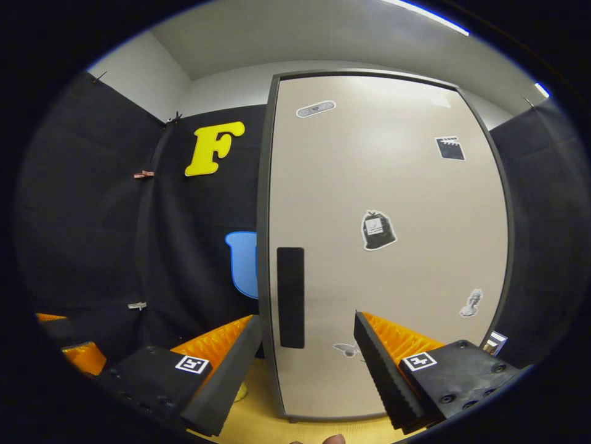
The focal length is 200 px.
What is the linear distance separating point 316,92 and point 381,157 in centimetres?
14.9

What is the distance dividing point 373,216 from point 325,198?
2.24 inches

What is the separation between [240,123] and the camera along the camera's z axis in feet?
2.782

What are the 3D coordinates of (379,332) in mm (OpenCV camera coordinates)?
(56, 83, 106)

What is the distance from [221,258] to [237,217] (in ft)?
0.664

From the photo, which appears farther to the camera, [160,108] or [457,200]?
[160,108]

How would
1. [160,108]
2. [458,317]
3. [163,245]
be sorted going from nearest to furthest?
[458,317]
[163,245]
[160,108]

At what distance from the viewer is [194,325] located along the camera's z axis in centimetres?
69.2

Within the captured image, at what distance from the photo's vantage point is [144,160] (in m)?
0.769

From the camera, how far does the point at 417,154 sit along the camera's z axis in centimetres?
20.6

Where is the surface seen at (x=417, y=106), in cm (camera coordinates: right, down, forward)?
(18.1, -20.0, 21.1)

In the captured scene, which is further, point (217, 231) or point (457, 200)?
point (217, 231)

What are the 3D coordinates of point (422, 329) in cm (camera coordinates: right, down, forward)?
(16.3, 15.7, 18.3)

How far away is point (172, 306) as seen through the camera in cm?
68.5

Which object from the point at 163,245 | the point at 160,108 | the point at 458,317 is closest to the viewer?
the point at 458,317

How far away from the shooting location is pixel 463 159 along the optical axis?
192mm

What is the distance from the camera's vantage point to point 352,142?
0.220 metres

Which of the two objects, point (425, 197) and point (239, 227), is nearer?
point (425, 197)

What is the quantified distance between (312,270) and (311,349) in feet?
0.399

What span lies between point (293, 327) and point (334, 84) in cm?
38.6

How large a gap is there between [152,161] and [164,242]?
0.480 metres

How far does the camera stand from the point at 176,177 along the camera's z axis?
0.793 m

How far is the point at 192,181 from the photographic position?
798mm
